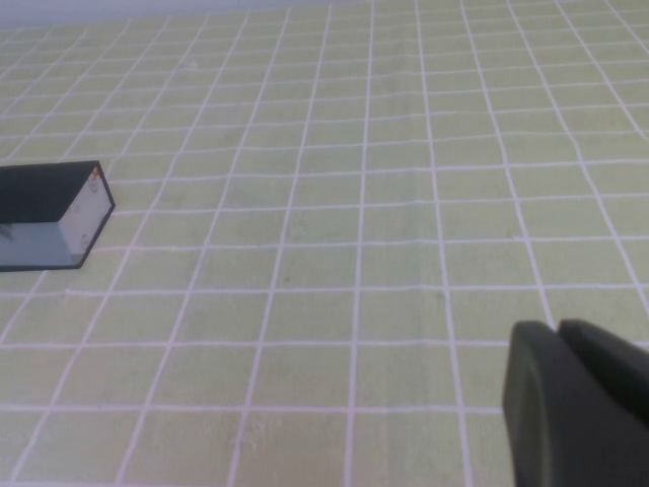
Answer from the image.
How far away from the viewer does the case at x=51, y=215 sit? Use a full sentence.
Seen from the camera, the case at x=51, y=215 lies at a depth of 36.6 cm.
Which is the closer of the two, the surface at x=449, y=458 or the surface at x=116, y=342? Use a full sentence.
Of the two, the surface at x=449, y=458 and the surface at x=116, y=342, the one nearest the camera is the surface at x=449, y=458.
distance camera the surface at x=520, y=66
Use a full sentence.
Along the camera's viewing axis, the surface at x=520, y=66 is 55.5 cm out.
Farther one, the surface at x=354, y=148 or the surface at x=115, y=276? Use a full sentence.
Ranking the surface at x=354, y=148 and the surface at x=115, y=276 by depth, the farther comes out as the surface at x=354, y=148.
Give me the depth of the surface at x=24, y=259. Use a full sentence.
The range from the camera to the surface at x=24, y=259 is 38.3 cm.
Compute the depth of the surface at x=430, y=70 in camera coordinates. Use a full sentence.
The surface at x=430, y=70 is at a depth of 56.4 cm.
